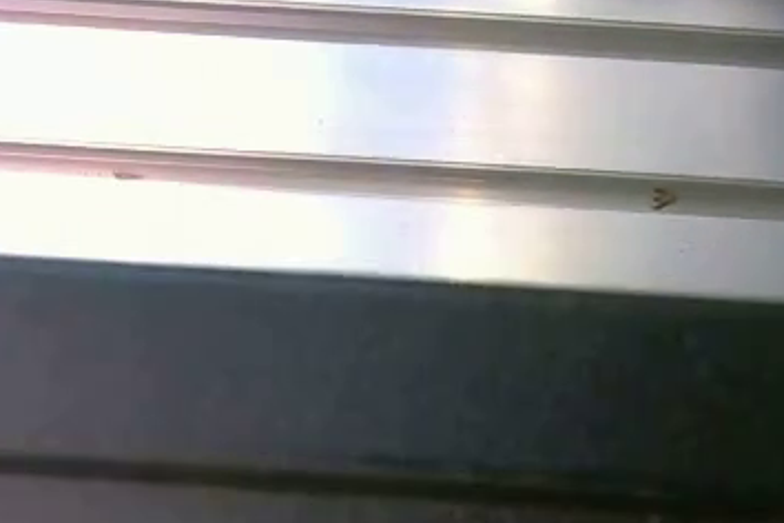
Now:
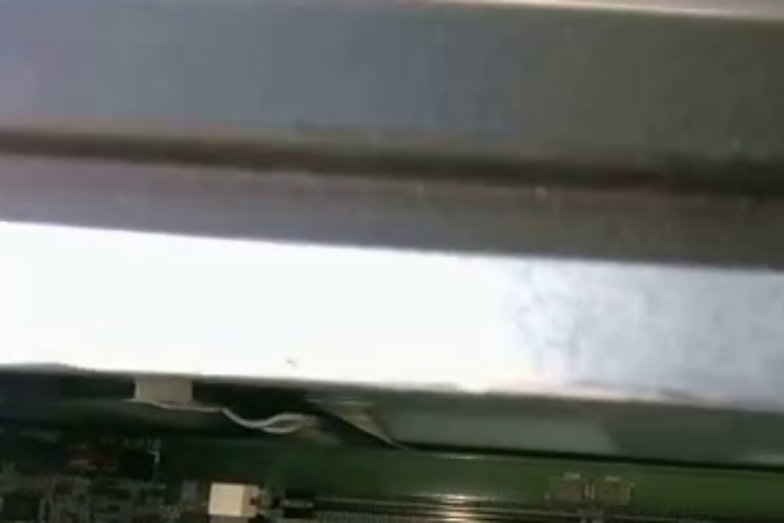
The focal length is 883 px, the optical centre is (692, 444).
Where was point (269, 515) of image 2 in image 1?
out of view
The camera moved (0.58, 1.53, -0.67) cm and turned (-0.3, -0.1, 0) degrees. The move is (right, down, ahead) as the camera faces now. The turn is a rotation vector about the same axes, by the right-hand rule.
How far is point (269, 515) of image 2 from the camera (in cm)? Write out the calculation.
In image 1: out of view, so can't triangulate
Estimated depth ≈ 17.5 cm
